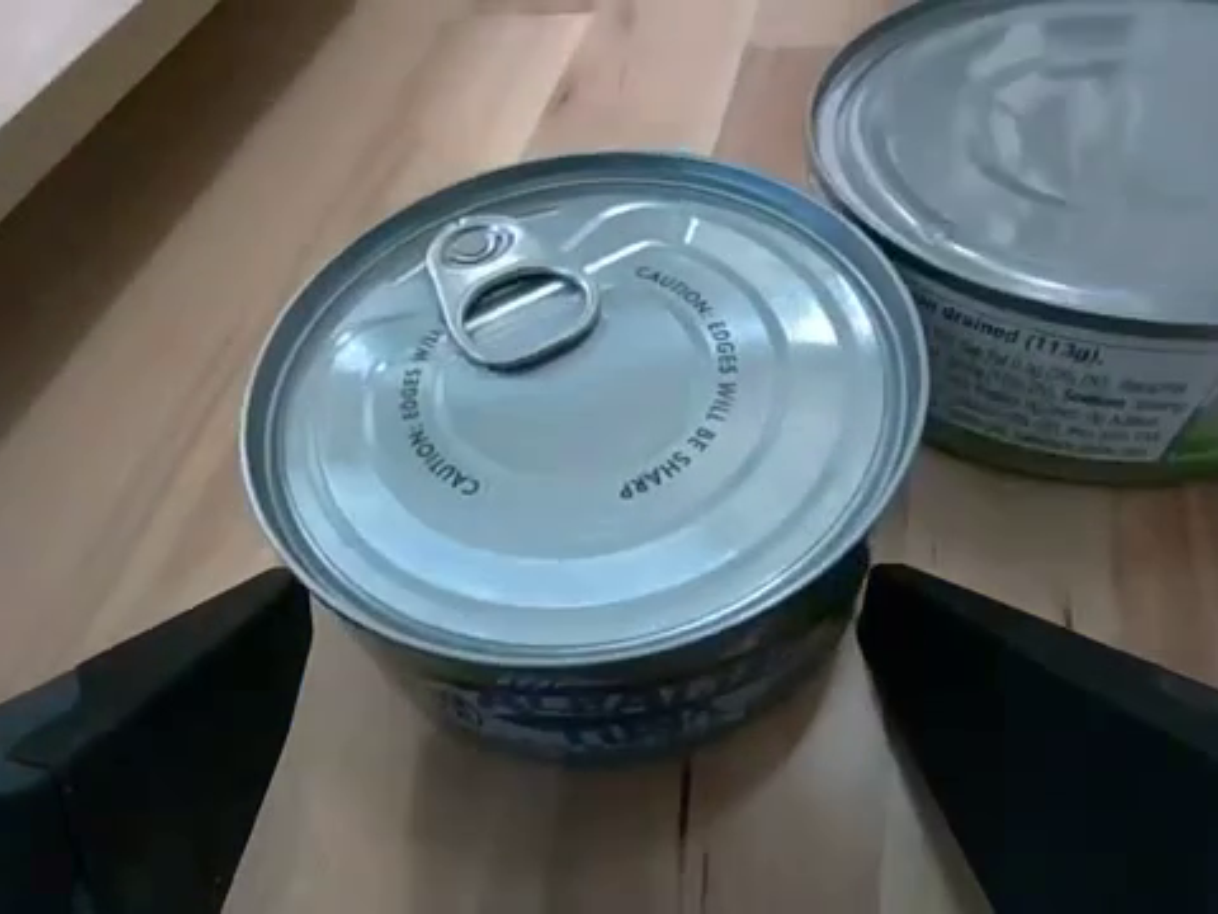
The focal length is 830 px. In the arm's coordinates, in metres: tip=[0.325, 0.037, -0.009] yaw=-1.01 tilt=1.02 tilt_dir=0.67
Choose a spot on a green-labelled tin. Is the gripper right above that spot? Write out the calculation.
Green-labelled tin: at (1087, 255)
Where the gripper would land: (599, 607)
Offset right in the image ≈ 0.065 m
Offset up in the image ≈ 0.031 m
Image right, in the arm's axes = (cos(yaw), sin(yaw)) = (cos(-1.01), sin(-1.01)) = (0.532, -0.847)
Image up, in the arm's axes = (-sin(yaw), cos(yaw)) = (0.847, 0.532)
Move = offset right · image right + offset up · image up = 0.065 · (0.532, -0.847) + 0.031 · (0.847, 0.532) = (0.061, -0.039) m
Target = tip + move = (0.325, 0.037) + (0.061, -0.039) = (0.386, -0.002) m
Distance to move = √(0.061² + (-0.039)²) = 0.072 m
Lined up (within 0.02 m)? 0.072 ≥ 0.02, so no
